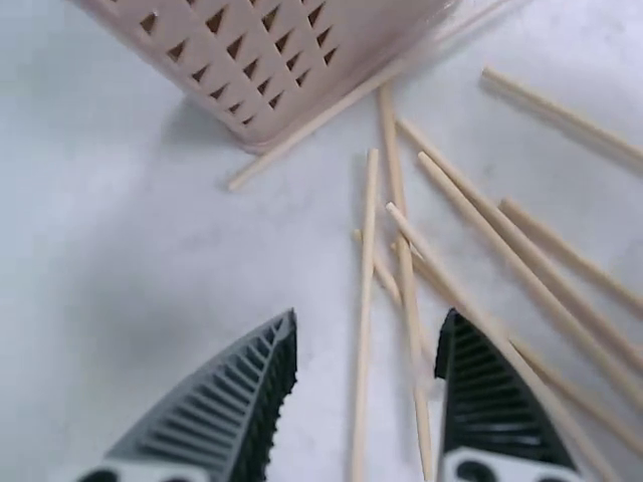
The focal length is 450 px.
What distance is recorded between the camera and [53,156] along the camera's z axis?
0.877 ft

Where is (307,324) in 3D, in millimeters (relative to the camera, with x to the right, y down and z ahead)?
(-7, 41, 223)

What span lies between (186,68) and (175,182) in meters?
0.104

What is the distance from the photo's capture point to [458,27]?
225 millimetres

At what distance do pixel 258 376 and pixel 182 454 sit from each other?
1.01 inches

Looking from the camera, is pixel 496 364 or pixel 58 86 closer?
pixel 496 364

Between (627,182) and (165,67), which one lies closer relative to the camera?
(165,67)

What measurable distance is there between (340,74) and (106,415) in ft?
0.697

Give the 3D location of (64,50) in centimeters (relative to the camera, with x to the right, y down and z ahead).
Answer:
(-15.6, -11.6, 27.6)

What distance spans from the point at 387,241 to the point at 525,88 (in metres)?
0.097

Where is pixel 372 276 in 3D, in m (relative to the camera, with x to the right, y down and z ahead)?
(0.024, 0.017, 0.219)

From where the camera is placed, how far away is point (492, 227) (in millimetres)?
210

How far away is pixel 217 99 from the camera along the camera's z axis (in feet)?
0.584

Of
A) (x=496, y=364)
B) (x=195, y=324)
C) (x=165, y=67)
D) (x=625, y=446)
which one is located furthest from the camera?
(x=195, y=324)

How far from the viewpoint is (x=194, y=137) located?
0.815ft

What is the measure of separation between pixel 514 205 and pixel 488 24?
0.090 m

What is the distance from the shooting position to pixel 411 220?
21.8 centimetres

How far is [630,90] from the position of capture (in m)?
0.205

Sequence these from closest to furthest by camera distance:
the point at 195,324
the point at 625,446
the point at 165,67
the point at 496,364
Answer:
the point at 496,364 < the point at 165,67 < the point at 625,446 < the point at 195,324

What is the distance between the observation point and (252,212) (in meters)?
0.236

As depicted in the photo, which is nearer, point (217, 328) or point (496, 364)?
point (496, 364)

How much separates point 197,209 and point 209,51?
0.346 ft

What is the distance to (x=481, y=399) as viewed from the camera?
9.1 cm
